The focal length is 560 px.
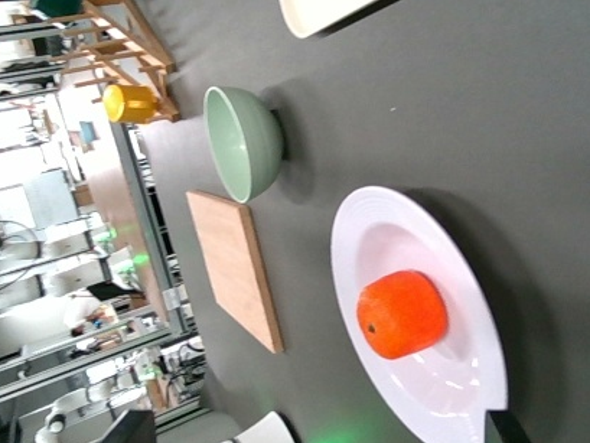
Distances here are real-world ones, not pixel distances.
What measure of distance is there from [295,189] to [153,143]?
2.624ft

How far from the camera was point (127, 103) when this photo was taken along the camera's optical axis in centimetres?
102.2

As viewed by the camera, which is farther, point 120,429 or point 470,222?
point 470,222

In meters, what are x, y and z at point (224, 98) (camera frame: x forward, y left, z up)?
(0.599, 0.073, 0.129)

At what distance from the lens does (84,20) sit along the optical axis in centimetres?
111.3

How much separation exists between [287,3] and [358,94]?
0.115 metres

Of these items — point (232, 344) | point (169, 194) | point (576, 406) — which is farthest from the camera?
point (169, 194)

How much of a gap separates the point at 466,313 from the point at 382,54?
0.201m

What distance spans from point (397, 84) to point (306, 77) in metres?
0.149

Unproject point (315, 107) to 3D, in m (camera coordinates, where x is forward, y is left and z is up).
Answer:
(0.540, -0.020, 0.109)

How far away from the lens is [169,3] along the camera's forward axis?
898 mm

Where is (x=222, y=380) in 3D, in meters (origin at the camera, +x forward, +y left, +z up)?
(1.429, 0.181, -0.403)

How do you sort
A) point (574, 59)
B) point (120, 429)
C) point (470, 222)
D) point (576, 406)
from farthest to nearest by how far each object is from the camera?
point (470, 222)
point (576, 406)
point (574, 59)
point (120, 429)

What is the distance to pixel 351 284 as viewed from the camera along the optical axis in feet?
1.695

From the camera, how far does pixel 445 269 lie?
0.396 m

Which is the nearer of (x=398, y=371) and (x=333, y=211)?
(x=398, y=371)

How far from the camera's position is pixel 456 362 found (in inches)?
16.56

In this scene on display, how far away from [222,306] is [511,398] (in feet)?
2.602

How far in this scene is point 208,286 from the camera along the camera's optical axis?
1.271m

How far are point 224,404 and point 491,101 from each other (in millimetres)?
1381

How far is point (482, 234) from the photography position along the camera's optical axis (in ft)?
1.201

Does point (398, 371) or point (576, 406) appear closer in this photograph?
point (576, 406)

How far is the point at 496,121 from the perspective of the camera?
0.326m
